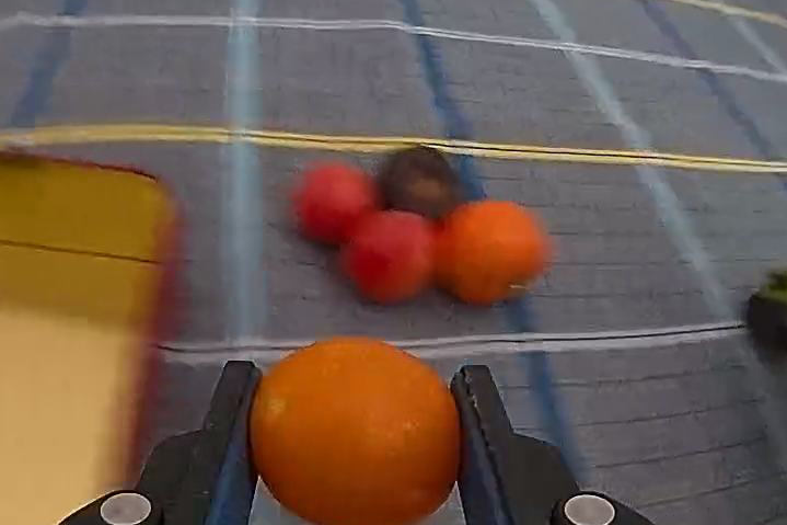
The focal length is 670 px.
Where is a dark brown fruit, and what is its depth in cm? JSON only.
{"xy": [419, 179], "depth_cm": 25.9}
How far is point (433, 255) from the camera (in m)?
0.236
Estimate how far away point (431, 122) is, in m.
0.327
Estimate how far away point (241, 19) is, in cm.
37.4
